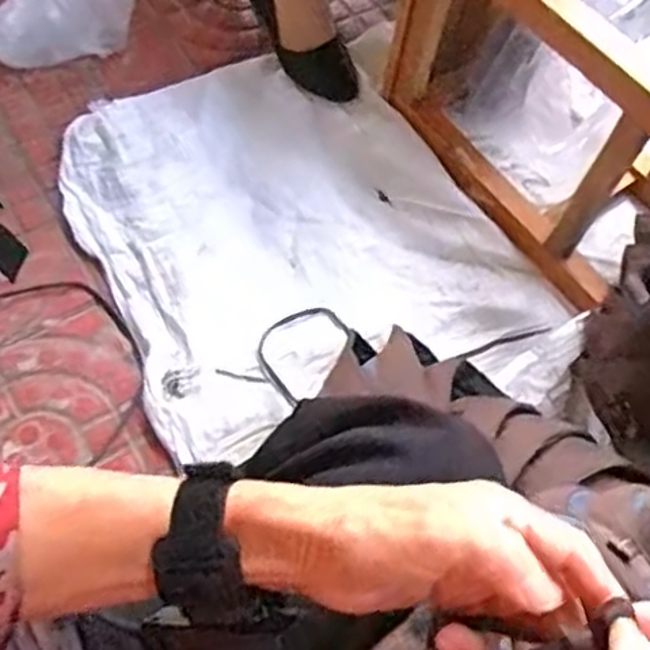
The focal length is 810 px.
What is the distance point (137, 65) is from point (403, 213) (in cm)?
41.9

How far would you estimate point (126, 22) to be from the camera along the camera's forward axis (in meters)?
1.042

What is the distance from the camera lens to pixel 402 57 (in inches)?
37.45

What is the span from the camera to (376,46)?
3.390ft

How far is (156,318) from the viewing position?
0.880 meters

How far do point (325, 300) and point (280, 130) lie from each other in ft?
0.805

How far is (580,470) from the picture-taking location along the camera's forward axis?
709 mm

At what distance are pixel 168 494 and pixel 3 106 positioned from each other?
81.3 cm

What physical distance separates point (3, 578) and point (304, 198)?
0.663 m

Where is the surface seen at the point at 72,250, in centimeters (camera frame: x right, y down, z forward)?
(-28.0, -8.5, 92.1)

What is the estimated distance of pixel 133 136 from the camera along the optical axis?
0.950 metres

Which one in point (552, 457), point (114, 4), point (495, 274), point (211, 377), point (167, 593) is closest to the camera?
point (167, 593)

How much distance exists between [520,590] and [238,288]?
2.052ft

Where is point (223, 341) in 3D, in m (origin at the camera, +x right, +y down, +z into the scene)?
(-0.105, 0.015, 0.864)

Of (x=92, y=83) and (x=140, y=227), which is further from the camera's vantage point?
(x=92, y=83)

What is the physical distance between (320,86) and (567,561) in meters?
0.816

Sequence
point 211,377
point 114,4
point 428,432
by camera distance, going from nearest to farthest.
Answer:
1. point 428,432
2. point 211,377
3. point 114,4

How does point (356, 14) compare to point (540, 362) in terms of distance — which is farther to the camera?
point (356, 14)

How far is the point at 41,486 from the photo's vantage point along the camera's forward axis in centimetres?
34.8

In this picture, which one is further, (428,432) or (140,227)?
(140,227)

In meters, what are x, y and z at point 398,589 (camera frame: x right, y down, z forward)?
(0.030, 0.104, 0.335)

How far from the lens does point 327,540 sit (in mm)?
321

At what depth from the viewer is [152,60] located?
1.066 metres
